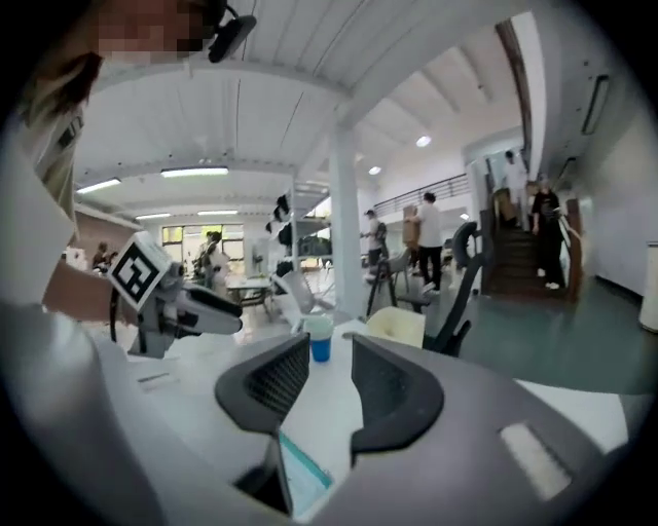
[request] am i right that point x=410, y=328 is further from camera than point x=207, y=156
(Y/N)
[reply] N
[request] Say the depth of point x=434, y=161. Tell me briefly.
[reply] From where the picture was taken, point x=434, y=161 is about 13.9 ft away.
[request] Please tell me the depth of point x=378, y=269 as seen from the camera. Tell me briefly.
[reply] From the viewpoint of this photo, point x=378, y=269 is 5.3 ft away.
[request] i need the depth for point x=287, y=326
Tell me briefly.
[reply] The range from the camera to point x=287, y=326 is 7.1 ft.
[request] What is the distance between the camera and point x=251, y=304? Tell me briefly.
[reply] Measured from the camera, point x=251, y=304 is 8.0 ft away.
